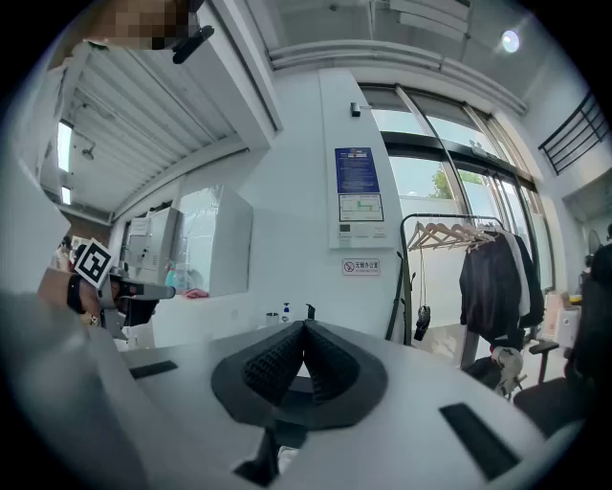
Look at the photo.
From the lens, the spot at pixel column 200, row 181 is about 140.5 cm away.
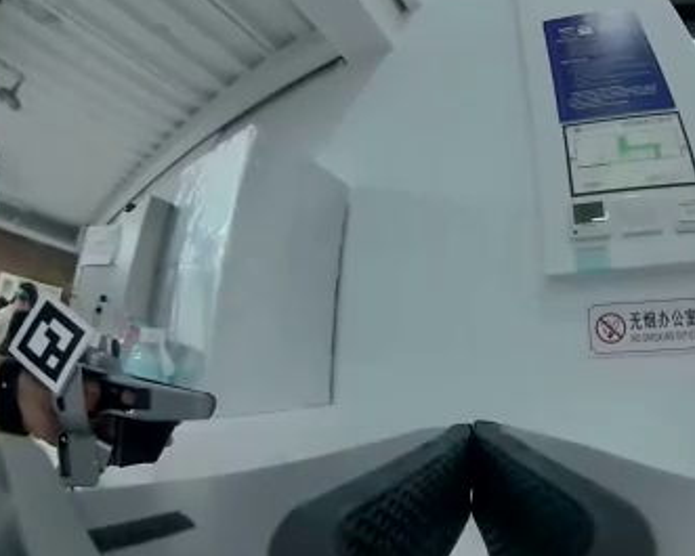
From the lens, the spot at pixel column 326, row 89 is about 138.5 cm away.
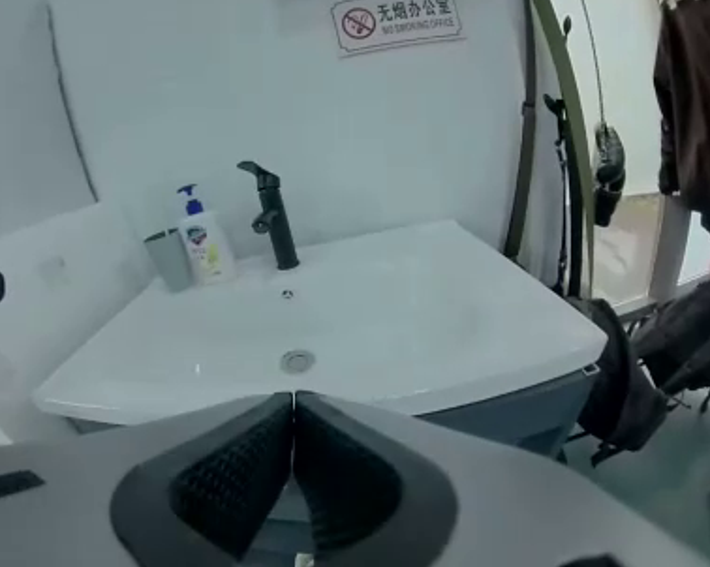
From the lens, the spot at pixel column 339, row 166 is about 55.1 cm away.
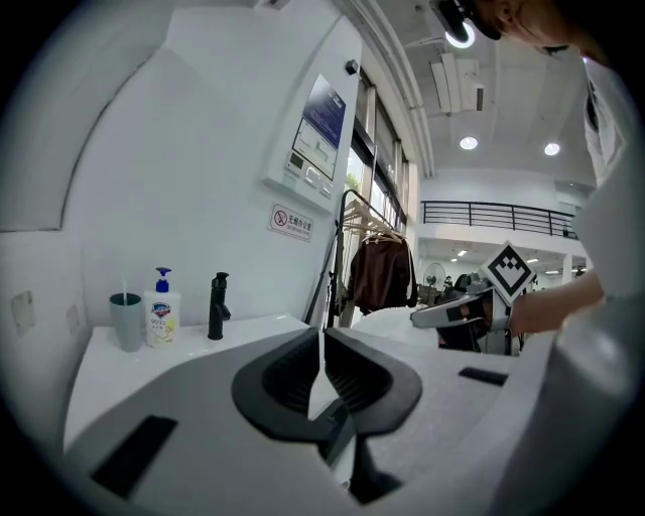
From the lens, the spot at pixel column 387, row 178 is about 234.7 cm away.
